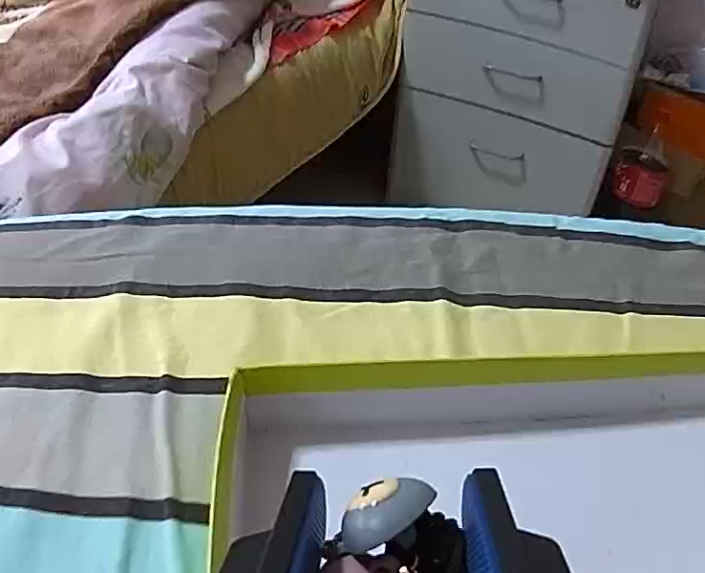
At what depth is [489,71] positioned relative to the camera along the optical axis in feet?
2.964

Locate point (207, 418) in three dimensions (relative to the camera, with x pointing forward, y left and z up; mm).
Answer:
(202, 52, -46)

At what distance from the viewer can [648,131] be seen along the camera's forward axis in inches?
39.92

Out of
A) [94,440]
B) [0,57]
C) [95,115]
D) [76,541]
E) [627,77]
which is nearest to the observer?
[76,541]

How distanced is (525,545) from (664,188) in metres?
1.155

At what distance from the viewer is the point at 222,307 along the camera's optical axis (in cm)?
24.4

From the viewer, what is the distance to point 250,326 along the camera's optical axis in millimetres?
238

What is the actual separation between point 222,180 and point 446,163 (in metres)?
0.484

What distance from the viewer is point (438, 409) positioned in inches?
7.76

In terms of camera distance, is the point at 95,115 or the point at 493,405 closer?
the point at 493,405

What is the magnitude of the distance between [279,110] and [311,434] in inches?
25.26

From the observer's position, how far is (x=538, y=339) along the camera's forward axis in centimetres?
24.2

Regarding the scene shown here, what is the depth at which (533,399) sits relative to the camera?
0.651 feet

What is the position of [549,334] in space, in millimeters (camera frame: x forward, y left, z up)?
(245, -85, -20)

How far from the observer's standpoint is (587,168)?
932 millimetres

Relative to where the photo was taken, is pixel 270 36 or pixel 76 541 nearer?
pixel 76 541

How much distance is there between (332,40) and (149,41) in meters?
0.334

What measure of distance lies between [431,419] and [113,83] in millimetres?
491

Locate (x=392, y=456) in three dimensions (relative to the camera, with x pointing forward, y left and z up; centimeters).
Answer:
(19.3, -1.3, -5.8)

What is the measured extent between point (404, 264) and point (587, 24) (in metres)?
0.722

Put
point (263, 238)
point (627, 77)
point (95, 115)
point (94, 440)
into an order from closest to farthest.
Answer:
point (94, 440), point (263, 238), point (95, 115), point (627, 77)

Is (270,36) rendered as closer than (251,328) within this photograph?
No

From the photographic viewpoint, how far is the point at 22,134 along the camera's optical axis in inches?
17.92
